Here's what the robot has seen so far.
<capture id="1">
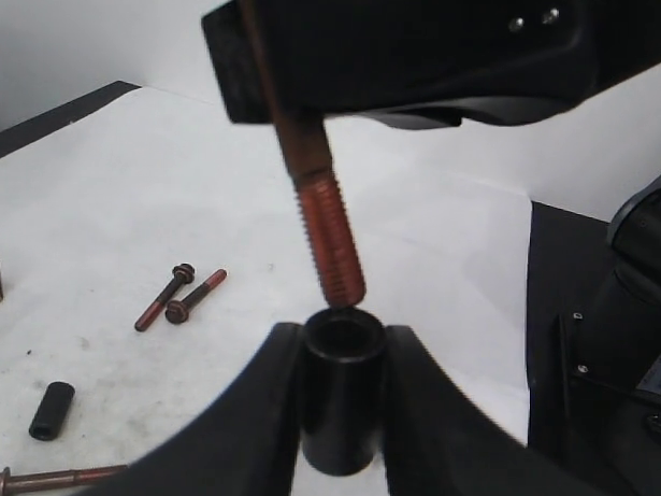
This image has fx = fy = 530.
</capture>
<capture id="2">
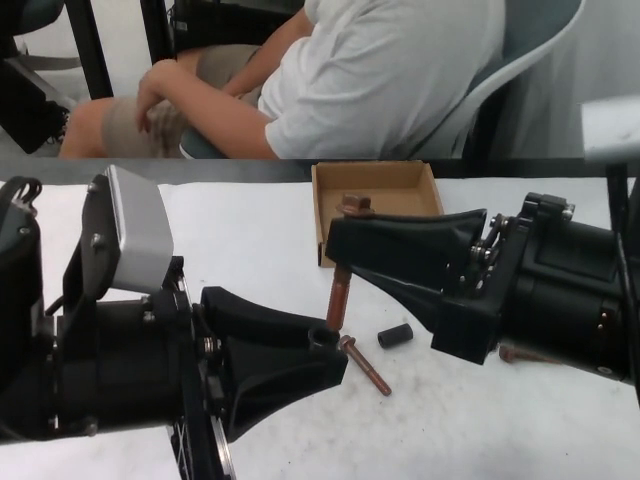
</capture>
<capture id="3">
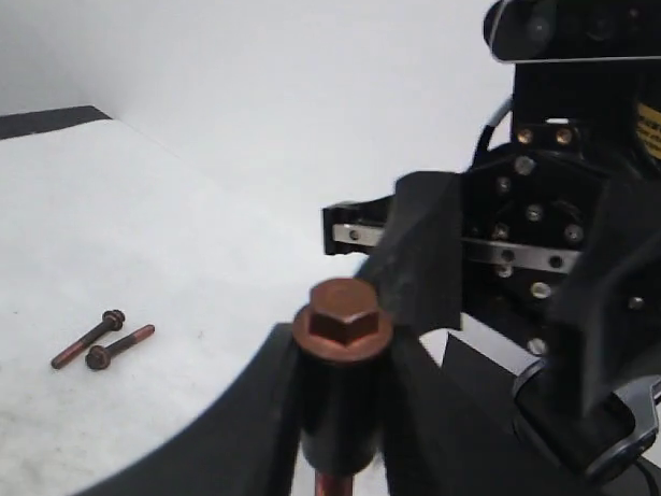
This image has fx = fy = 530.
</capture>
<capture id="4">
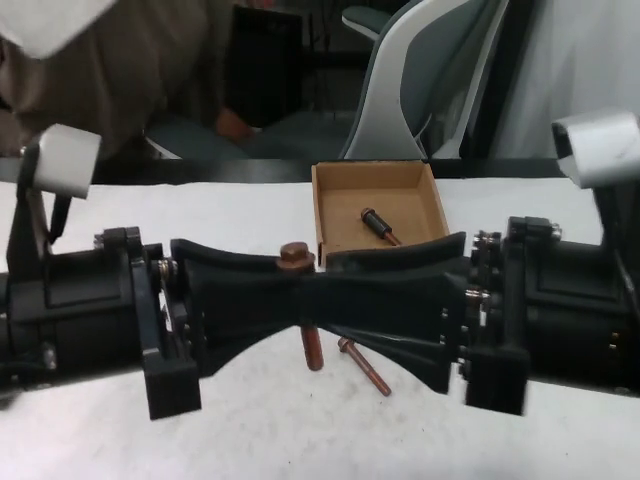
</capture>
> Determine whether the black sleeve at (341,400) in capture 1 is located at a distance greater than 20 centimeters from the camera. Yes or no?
No.
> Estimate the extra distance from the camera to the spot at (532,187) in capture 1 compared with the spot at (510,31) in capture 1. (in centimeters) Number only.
59
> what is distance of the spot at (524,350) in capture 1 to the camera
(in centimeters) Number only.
47
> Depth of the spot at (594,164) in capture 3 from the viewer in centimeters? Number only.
17
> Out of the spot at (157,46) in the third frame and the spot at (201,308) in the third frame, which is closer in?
spot at (201,308) in the third frame
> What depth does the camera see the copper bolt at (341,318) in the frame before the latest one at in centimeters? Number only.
10
